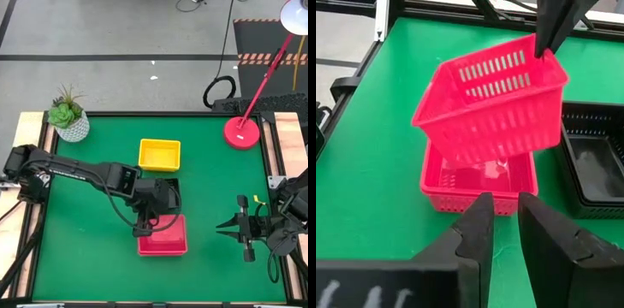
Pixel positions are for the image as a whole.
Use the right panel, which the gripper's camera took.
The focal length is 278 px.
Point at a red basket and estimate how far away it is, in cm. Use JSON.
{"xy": [477, 181], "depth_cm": 33.7}
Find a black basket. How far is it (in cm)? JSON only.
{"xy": [615, 163], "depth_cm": 37.4}
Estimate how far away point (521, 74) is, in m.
0.278
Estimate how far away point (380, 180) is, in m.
0.329
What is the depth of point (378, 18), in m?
0.550
